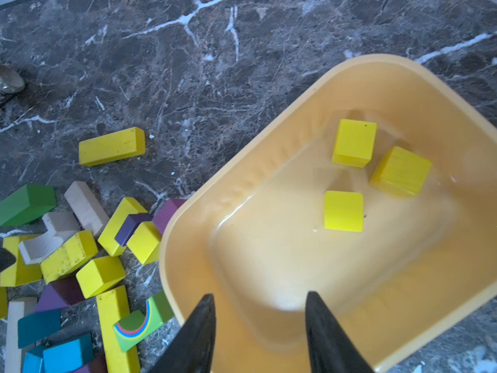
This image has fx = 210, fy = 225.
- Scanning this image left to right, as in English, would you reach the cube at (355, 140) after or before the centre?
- after
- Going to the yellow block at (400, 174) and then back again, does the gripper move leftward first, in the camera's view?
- no
